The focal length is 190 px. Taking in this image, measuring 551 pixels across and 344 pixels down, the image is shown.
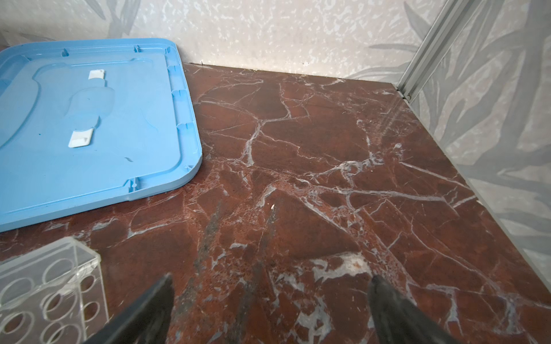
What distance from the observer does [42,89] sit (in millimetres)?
262

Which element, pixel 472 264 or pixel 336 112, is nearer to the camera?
pixel 472 264

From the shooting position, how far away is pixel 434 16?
34.8 centimetres

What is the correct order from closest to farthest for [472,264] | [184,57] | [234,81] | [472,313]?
1. [472,313]
2. [472,264]
3. [234,81]
4. [184,57]

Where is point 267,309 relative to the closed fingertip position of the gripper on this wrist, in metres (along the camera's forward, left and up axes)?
(0.050, 0.000, -0.044)

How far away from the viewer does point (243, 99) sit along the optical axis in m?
0.306

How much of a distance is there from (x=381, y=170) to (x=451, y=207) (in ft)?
0.261

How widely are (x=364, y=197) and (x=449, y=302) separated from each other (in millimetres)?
102

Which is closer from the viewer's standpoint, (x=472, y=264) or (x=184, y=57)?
(x=472, y=264)

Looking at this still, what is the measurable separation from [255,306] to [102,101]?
0.999 feet

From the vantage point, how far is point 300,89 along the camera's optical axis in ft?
1.120

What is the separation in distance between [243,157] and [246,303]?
14.0 cm

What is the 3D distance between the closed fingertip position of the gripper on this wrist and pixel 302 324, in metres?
0.075

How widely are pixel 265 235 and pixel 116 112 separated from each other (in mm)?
242

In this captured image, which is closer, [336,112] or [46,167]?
[46,167]

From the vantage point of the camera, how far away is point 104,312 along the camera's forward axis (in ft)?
0.429

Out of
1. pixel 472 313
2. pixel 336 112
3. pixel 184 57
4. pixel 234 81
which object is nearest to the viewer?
pixel 472 313

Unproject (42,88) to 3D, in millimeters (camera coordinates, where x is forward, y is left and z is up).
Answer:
(263, 307, 108)

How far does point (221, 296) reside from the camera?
146 mm

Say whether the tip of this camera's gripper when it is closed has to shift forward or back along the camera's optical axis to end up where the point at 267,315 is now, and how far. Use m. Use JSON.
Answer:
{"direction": "forward", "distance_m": 0.048}

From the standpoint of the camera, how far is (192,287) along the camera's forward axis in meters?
0.148

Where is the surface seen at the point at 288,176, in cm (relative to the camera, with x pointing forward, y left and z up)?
(22.2, -2.3, -0.4)

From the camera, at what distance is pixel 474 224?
20.7 centimetres

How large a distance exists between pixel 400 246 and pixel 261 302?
0.139m

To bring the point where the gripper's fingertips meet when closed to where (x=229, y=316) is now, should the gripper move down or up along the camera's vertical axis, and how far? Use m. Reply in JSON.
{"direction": "down", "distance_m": 0.046}

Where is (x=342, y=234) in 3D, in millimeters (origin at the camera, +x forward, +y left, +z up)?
(185, -71, -55)

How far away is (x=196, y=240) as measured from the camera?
0.169 m
